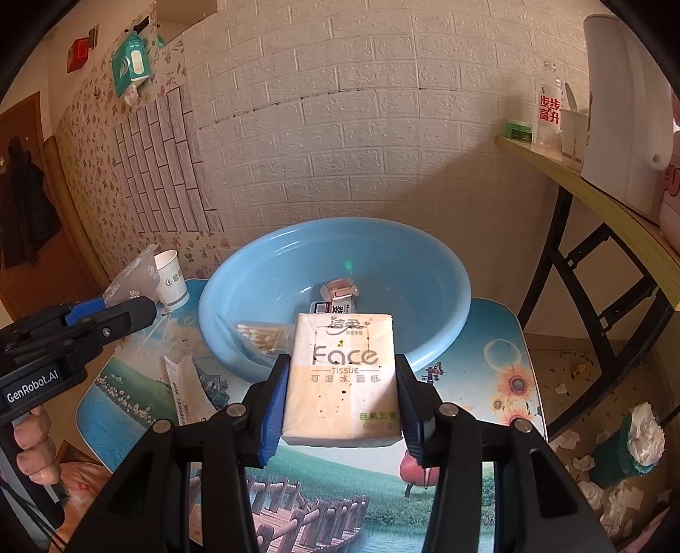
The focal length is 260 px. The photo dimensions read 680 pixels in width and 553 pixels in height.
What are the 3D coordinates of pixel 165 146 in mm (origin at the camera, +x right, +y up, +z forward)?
(-655, 543, 694)

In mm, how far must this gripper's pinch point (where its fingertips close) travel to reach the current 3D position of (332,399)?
35

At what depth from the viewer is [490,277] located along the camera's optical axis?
702mm

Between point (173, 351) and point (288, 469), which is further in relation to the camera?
point (173, 351)

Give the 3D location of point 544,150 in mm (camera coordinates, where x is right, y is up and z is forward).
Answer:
(378, 263, 318)

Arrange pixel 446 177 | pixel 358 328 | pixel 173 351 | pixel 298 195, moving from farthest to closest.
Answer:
1. pixel 298 195
2. pixel 446 177
3. pixel 173 351
4. pixel 358 328

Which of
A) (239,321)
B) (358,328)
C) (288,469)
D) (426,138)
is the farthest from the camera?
(426,138)

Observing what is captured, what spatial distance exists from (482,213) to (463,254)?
13.9 cm

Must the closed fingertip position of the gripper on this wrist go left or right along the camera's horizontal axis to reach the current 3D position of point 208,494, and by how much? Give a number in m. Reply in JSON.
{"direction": "left", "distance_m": 0.032}

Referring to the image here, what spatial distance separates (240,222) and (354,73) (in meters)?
0.607

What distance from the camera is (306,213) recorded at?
754mm

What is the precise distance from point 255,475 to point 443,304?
224mm

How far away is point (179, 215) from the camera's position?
892 mm

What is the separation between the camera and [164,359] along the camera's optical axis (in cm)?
28.6

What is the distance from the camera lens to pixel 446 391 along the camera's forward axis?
0.226m

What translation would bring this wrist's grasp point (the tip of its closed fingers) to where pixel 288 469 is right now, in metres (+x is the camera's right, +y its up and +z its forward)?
(-0.045, -0.113, 0.050)

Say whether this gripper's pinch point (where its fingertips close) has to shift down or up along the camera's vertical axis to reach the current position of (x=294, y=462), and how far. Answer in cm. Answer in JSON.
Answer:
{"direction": "down", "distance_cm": 10.8}

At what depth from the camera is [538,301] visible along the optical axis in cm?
70.0

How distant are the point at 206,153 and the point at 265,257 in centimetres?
66.2

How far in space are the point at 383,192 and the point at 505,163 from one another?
1.111 feet

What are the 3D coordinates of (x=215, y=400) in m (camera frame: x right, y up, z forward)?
(-0.134, -0.115, 0.238)

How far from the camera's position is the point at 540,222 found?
0.544m

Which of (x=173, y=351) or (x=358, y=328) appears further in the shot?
(x=173, y=351)

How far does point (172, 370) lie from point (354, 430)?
269 millimetres

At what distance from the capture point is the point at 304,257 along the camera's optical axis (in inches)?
13.36

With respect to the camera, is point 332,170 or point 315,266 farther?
point 332,170

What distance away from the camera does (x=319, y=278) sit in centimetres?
35.2
